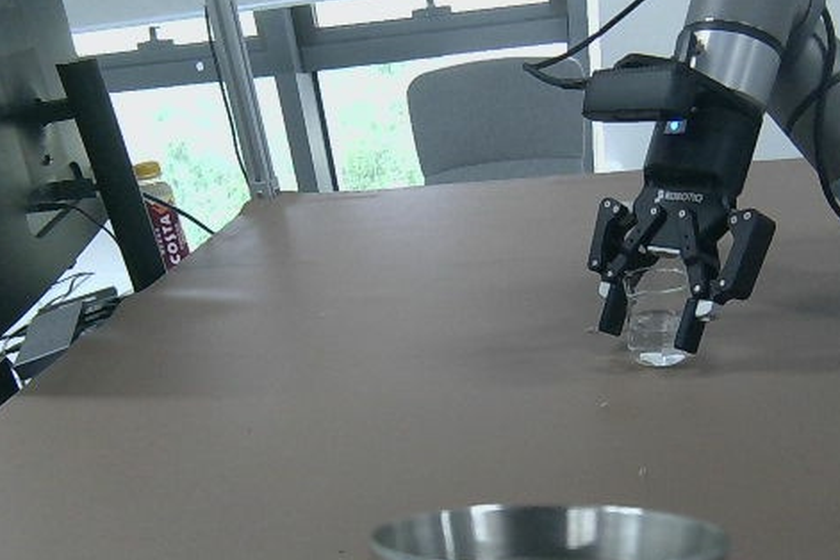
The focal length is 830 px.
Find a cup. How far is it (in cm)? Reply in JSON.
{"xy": [658, 289], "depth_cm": 62.5}
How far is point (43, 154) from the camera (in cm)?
86.6
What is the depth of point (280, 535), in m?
0.484
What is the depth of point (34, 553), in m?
0.494
